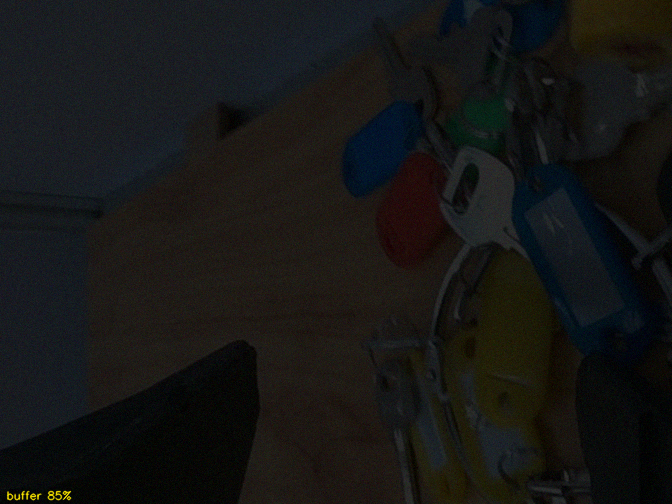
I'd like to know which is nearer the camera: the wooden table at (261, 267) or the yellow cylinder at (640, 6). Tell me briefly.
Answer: Going with the yellow cylinder.
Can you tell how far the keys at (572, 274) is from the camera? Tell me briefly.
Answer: Around 5.4 inches.
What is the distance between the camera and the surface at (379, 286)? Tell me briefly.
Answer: Roughly 8.7 inches.
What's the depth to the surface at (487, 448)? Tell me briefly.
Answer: I'd estimate 6.4 inches.
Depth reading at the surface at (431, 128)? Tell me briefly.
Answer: The surface at (431, 128) sits about 7.6 inches away.
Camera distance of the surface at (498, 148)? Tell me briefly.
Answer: I'd estimate 6.6 inches.
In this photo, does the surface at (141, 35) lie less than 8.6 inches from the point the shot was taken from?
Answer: Nope.
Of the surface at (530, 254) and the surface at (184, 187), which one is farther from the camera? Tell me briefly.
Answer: The surface at (184, 187), it's more distant.
